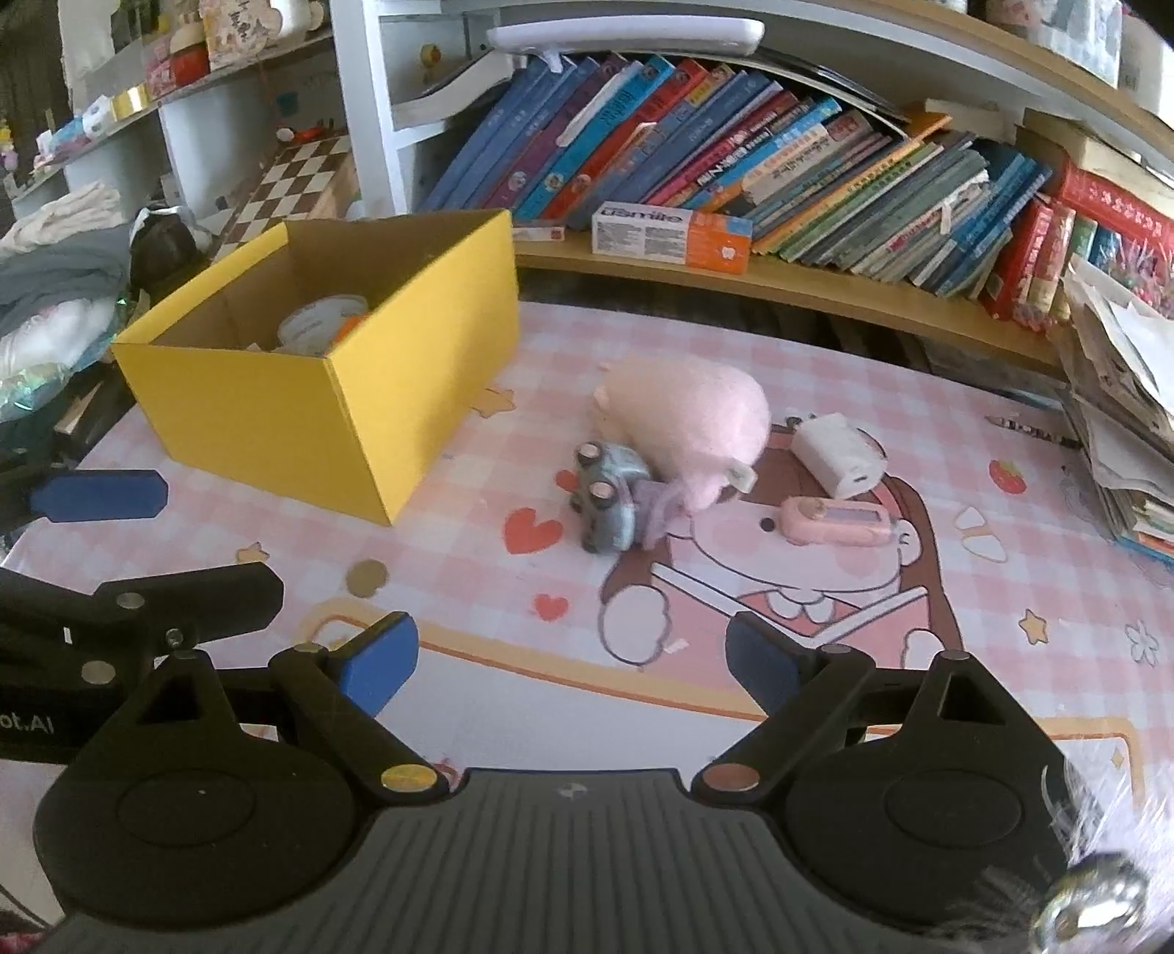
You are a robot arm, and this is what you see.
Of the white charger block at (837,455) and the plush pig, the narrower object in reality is the white charger block.
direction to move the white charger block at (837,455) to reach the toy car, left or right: left
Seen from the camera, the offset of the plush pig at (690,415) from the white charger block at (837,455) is 10.3 cm to the left, 1.7 cm up and 3.0 cm back.
